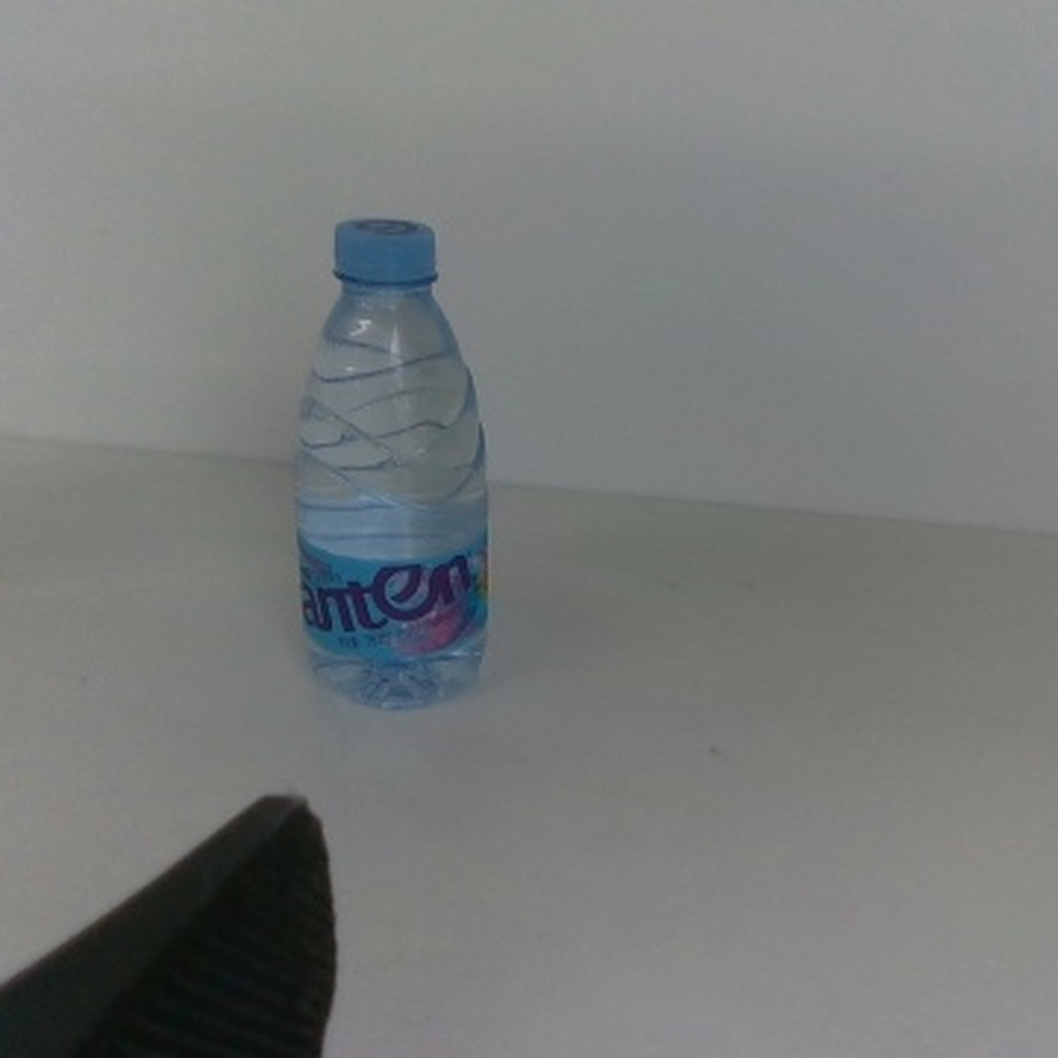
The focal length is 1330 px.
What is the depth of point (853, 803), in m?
0.447
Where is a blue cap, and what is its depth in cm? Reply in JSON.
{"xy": [386, 248], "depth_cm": 42.9}
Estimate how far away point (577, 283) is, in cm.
63.4
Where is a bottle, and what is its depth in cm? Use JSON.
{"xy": [392, 451], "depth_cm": 44.4}
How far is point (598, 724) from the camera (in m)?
0.481
